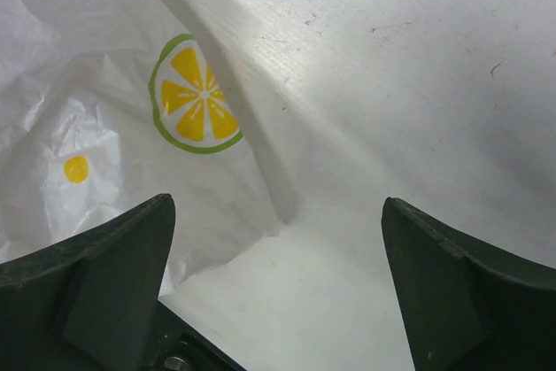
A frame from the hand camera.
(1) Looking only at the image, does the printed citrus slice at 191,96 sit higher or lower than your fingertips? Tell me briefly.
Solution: The printed citrus slice at 191,96 is higher in the image.
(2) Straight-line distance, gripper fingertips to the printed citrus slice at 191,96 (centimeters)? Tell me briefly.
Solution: Roughly 11.0 centimeters.
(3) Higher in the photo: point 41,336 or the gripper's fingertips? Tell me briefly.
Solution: The gripper's fingertips are higher in the photo.
